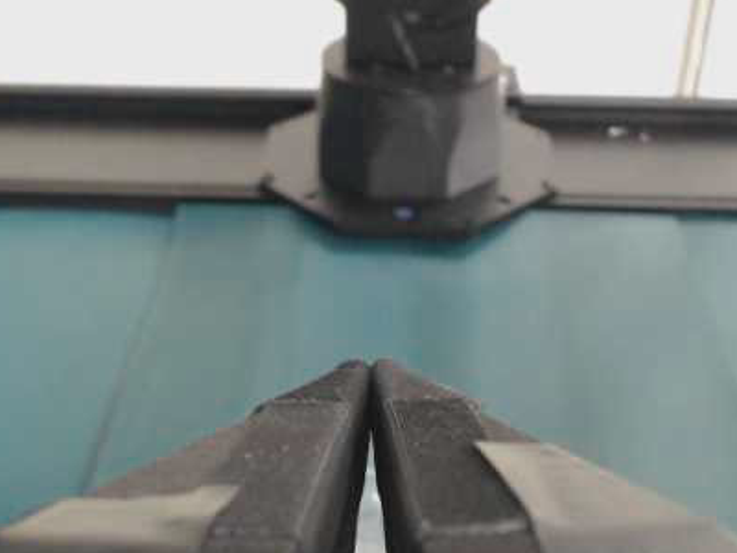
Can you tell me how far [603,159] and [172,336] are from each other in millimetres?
366

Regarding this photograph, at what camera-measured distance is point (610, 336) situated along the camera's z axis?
642 millimetres

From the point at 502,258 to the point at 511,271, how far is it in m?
0.016

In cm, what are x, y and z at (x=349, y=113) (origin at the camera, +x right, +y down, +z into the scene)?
(-1.2, -10.1, 73.7)

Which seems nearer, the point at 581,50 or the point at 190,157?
the point at 190,157

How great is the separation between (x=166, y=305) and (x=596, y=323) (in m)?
0.243

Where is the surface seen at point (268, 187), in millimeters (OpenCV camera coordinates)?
(-66, -59, 775)

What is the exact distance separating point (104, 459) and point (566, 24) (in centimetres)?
117.6

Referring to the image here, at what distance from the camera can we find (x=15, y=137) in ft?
2.890

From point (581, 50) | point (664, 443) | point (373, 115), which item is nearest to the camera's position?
point (664, 443)

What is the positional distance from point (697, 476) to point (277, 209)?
0.343 meters

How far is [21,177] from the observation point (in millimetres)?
816

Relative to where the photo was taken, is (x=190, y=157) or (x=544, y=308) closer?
(x=544, y=308)

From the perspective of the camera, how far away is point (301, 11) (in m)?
1.599

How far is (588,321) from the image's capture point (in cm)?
65.6

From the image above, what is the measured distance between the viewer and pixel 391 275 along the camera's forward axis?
2.292ft

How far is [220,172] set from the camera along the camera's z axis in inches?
32.61

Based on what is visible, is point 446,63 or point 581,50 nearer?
point 446,63

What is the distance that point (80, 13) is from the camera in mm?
1582

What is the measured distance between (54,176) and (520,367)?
15.03 inches

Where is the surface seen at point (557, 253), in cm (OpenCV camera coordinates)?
(11.7, -1.4, 72.2)

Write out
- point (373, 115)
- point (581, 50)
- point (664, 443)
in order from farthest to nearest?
1. point (581, 50)
2. point (373, 115)
3. point (664, 443)

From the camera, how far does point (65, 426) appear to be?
22.69 inches
